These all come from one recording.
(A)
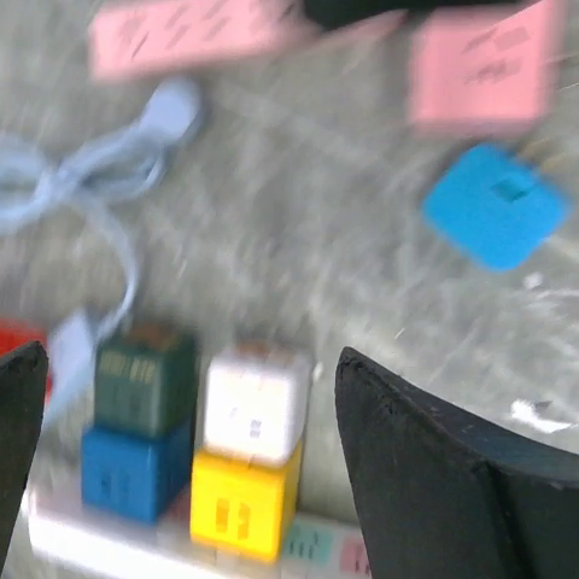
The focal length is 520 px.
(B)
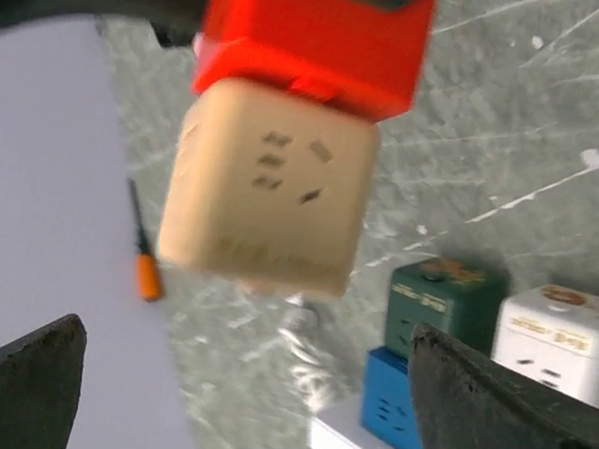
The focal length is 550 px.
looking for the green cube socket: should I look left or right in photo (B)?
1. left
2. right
2. right
